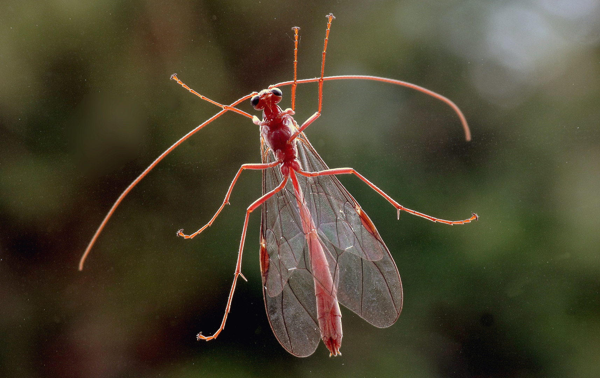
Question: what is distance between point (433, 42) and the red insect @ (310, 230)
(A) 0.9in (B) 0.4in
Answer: A

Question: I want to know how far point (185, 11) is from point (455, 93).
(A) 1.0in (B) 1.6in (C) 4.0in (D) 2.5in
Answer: A

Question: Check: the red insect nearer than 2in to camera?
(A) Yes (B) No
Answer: A

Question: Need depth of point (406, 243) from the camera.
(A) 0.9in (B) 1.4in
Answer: B

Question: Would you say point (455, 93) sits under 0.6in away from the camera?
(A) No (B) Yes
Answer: A

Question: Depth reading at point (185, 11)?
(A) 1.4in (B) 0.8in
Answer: A

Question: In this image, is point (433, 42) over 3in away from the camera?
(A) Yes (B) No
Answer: B

